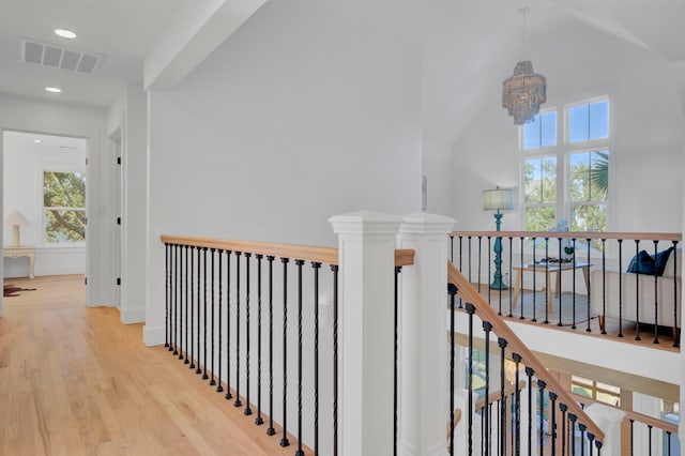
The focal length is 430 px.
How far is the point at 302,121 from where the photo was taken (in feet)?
13.7

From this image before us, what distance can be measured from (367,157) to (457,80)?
7.91 feet

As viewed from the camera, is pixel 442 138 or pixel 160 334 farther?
pixel 442 138

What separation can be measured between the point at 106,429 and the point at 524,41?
22.0ft

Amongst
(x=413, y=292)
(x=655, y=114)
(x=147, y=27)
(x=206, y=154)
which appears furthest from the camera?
(x=655, y=114)

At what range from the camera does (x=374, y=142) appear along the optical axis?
4.76m

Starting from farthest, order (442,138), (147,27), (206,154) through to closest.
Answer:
(442,138), (206,154), (147,27)

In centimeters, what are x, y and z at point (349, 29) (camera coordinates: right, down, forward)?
(7, -213, 457)

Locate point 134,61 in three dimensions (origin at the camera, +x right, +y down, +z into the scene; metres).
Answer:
(-1.80, -1.44, 3.70)

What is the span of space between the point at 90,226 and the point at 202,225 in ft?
7.65

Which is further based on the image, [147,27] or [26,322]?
[26,322]

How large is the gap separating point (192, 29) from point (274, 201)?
1706mm

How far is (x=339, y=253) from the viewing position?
141cm

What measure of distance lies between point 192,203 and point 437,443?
9.15 feet

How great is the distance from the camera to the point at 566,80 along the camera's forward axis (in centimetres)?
612

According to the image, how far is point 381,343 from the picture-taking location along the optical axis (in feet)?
4.53

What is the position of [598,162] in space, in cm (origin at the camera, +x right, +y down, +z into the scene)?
(353, -91, 587)

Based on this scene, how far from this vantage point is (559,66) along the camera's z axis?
619cm

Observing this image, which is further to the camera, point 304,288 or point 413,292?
point 304,288

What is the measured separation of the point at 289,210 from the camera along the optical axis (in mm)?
4055

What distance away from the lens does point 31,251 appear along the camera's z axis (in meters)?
7.27

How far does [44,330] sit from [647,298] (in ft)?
17.7

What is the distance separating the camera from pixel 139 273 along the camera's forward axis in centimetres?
432
